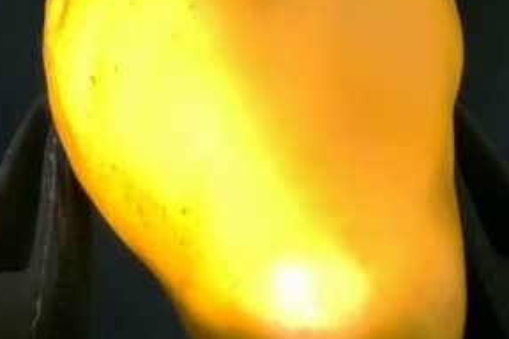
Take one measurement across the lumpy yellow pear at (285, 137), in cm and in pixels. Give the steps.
True span ≈ 5.7 cm
Opposite edges: (60, 140), (450, 135)
Span in pixels = sqrt((450 - 60)^2 + (140 - 135)^2) = 390 px
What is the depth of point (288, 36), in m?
0.071
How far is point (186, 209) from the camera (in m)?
0.070
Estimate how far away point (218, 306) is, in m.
0.068
